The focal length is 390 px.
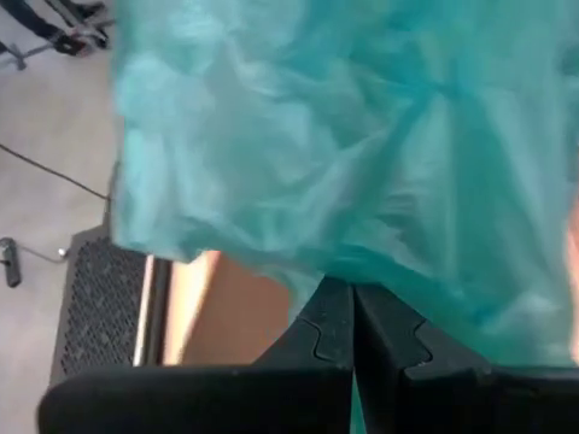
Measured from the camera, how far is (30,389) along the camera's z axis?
5.113 ft

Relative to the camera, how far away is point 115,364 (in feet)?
2.46

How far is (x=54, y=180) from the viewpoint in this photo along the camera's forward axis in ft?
6.90

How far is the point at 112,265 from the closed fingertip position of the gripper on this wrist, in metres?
0.85

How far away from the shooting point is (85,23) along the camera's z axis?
7.965 ft

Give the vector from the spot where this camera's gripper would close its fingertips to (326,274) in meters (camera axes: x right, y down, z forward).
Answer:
(-0.009, -0.006, -0.009)

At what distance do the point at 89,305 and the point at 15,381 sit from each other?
111.5 centimetres

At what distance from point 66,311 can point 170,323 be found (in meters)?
0.47

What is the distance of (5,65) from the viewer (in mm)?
2916

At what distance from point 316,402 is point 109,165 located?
2163mm

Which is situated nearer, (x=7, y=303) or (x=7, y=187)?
(x=7, y=303)

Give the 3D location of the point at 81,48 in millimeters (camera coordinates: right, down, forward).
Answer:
(-1312, -1068, 2580)

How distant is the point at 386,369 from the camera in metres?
0.07

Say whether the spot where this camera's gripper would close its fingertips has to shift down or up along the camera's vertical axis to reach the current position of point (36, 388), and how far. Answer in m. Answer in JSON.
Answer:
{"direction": "down", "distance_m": 0.637}

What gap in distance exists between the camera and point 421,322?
0.230ft

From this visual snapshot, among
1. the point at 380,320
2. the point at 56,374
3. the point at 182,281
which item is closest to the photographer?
the point at 380,320

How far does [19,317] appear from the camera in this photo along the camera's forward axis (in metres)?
1.75

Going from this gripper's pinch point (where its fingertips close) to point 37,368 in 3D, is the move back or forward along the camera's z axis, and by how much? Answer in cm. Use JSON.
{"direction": "forward", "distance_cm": 148.5}

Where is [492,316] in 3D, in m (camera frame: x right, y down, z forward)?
(0.055, 0.027, 0.102)

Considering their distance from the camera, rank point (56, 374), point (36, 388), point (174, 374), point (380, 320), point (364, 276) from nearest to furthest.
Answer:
point (174, 374), point (380, 320), point (364, 276), point (56, 374), point (36, 388)

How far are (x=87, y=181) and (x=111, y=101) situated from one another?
518 millimetres

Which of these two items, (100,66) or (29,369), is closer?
(29,369)

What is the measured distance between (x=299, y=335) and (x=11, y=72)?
3492 millimetres

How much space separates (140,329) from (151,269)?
81 millimetres

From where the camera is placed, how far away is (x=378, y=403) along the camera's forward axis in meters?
0.07

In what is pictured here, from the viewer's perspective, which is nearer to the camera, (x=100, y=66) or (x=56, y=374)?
(x=56, y=374)

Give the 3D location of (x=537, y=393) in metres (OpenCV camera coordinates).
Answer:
(0.023, 0.016, 0.034)
